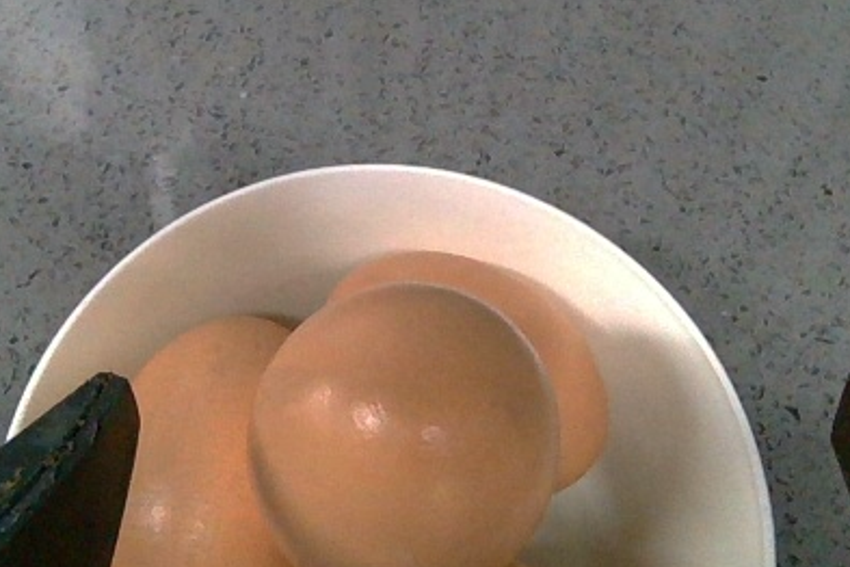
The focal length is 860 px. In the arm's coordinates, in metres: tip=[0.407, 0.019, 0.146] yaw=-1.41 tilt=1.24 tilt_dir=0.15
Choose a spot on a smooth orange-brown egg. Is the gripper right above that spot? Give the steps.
Smooth orange-brown egg: pixel (407, 442)
Going straight down, the gripper lands at: (466, 398)
Offset right in the image ≈ -0.007 m
Offset up in the image ≈ -0.004 m
Image right, in the arm's axes = (cos(yaw), sin(yaw)) = (cos(-1.41), sin(-1.41)) = (0.160, -0.987)
Image up, in the arm's axes = (-sin(yaw), cos(yaw)) = (0.987, 0.160)
Move = offset right × image right + offset up × image up = -0.007 × (0.160, -0.987) + (-0.004) × (0.987, 0.160) = (-0.005, 0.006) m
New position = tip + move = (0.407, 0.019) + (-0.005, 0.006) = (0.402, 0.025) m
Length of the move = √((-0.005)² + 0.006²) = 0.008 m
Lined up (within 0.02 m)? 0.008 < 0.02, so yes
